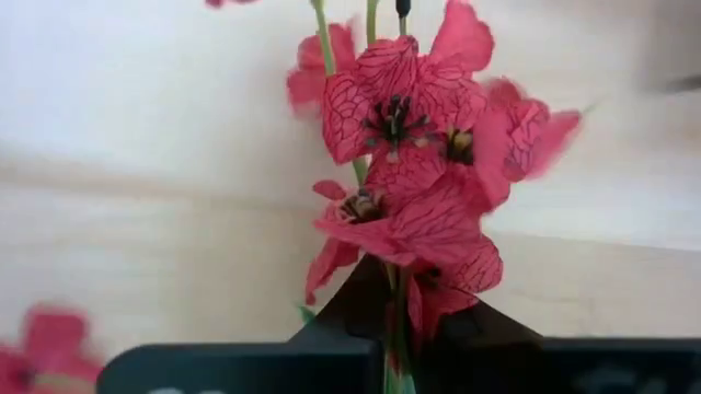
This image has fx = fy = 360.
Which object, the surface at (88, 79) or the red-blossomed sprig at (405, 164), has more distance to the camera? Answer in a sentence. The surface at (88, 79) is farther.
Checking: how far is the surface at (578, 210) from my camera right now? Roughly is fine. Tell me briefly. 17 cm from the camera.
Given the surface at (70, 171) and the surface at (431, 125), return the one farther from the camera. Tell me briefly. Farther: the surface at (70, 171)
which one closer to camera, the surface at (467, 118) or the surface at (61, 227)? Tell me briefly. Going with the surface at (467, 118).
What distance separates the surface at (375, 275) from the red-blossomed sprig at (405, 164)? Roughly is fine. Tell me briefly. Roughly 3 cm.
How far does the surface at (88, 79) sit from the surface at (61, 227)? Roughly is fine. Answer in a sentence. I'd say 5 cm.
Find the depth of the surface at (375, 275). Roughly is fine. Tell me briefly. Roughly 9 cm.
Straight-line distance, the surface at (70, 171) to the surface at (431, 125)? Roughly is fine. Answer in a sentence. My estimate is 11 cm.
